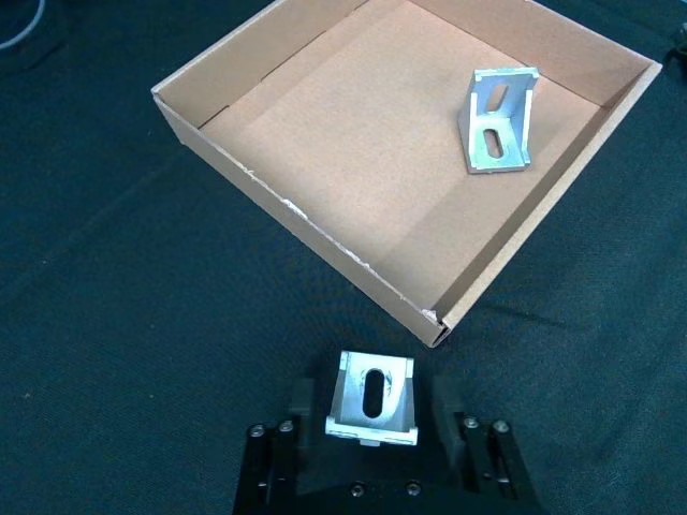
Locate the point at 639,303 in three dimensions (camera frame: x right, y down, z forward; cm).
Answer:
(15.5, 2.3, 21.9)

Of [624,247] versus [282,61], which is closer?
[624,247]

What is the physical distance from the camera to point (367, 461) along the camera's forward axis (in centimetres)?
19.1

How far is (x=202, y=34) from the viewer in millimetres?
306

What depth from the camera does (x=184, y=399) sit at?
0.665 ft

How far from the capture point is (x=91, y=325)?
218 millimetres

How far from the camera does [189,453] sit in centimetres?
19.3

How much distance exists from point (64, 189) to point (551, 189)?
0.272 m

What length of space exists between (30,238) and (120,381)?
0.344 ft

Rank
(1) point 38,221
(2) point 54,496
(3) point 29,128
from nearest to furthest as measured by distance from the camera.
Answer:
1. (2) point 54,496
2. (1) point 38,221
3. (3) point 29,128

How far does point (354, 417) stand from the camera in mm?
160

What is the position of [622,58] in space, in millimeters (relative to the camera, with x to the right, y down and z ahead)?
(162, -116, 243)

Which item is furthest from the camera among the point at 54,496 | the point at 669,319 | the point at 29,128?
the point at 29,128

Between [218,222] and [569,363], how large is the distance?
200 millimetres

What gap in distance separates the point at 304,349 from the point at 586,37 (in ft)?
0.803

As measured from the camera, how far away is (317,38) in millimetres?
298

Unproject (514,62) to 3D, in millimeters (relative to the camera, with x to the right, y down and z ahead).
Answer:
(118, -134, 287)

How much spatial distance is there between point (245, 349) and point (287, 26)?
20.5cm

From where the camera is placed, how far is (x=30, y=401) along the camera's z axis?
20.3 cm

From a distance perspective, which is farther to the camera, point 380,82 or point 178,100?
point 380,82

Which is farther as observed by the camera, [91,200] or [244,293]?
[91,200]

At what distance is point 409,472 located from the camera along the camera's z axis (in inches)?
7.42

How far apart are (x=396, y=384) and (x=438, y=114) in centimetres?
18.0
